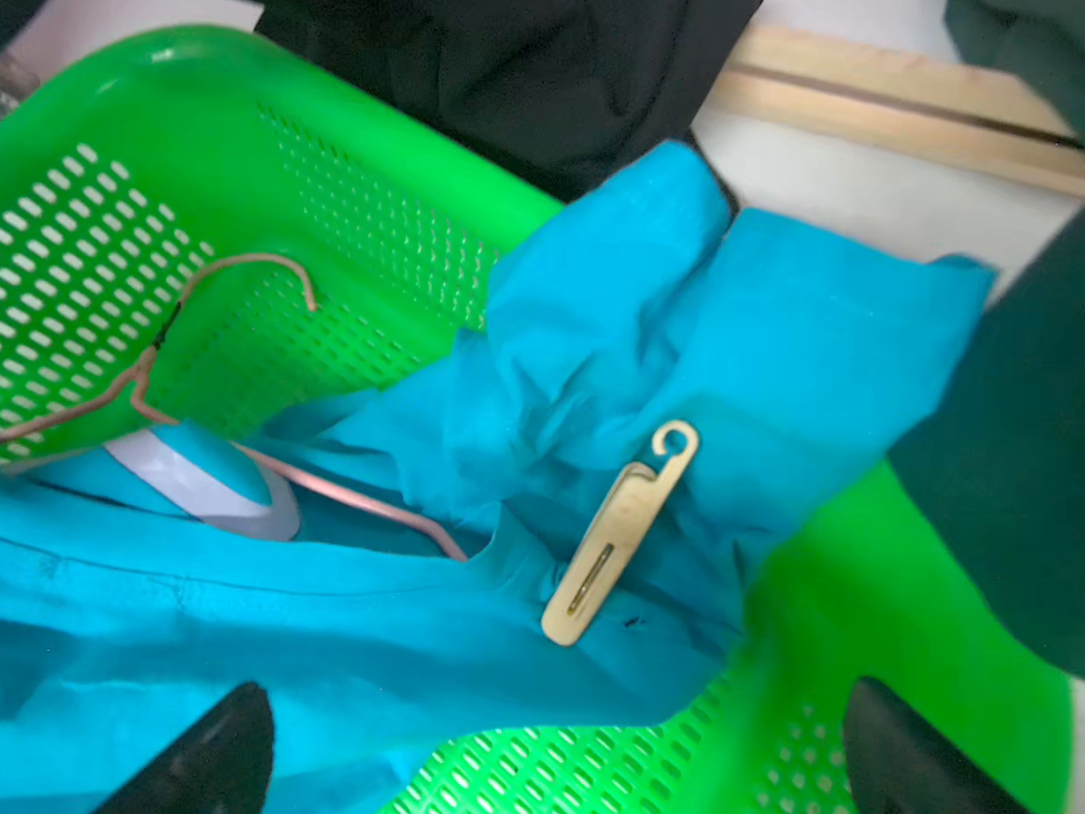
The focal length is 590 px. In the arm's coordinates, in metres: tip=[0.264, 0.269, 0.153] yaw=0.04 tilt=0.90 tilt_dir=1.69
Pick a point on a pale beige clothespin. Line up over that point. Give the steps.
Pale beige clothespin: pixel (618, 535)
Where the gripper would land: (594, 691)
Offset right in the image ≈ 0.009 m
Offset up in the image ≈ 0.041 m
Image right, in the arm's axes = (cos(yaw), sin(yaw)) = (cos(0.04), sin(0.04)) = (0.999, 0.040)
Image up, in the arm's axes = (-sin(yaw), cos(yaw)) = (-0.040, 0.999)
Move = offset right * image right + offset up * image up = 0.009 * (0.999, 0.040) + 0.041 * (-0.040, 0.999) = (0.007, 0.041) m
Target = tip + move = (0.264, 0.269) + (0.007, 0.041) = (0.271, 0.310) m
Distance to move = sqrt(0.007^2 + 0.041^2) = 0.042 m
Lined up before the move (within 0.02 m)? 0.042 >= 0.02, so no
